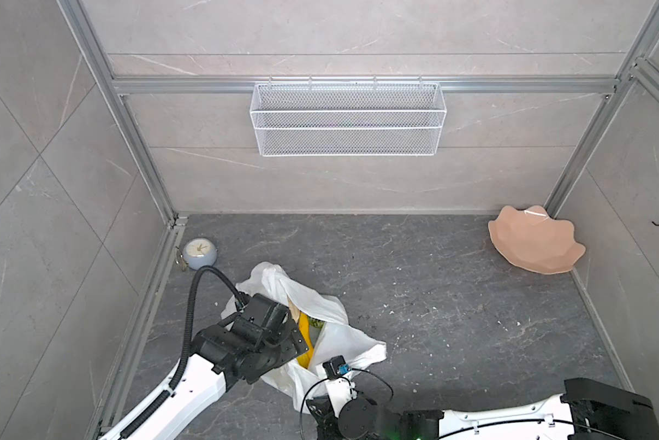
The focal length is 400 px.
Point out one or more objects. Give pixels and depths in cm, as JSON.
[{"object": "pink shell-shaped bowl", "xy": [537, 242], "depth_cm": 114.1}, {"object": "white wire mesh basket", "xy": [414, 124], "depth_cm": 89.6}]
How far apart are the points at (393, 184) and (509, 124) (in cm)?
34.6
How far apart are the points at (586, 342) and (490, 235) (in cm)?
34.8
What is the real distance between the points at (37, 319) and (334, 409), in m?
0.571
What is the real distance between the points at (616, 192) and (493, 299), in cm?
39.6
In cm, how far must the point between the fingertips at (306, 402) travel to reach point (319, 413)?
3.5
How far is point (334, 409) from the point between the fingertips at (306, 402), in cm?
9.5
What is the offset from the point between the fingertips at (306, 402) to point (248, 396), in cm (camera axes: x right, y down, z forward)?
-14.0, 4.0, 13.4
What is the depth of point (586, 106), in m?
0.995
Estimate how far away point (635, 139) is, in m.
0.926
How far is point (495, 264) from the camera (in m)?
1.104
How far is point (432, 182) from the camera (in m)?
1.176
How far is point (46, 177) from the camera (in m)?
0.752
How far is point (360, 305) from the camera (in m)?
1.033
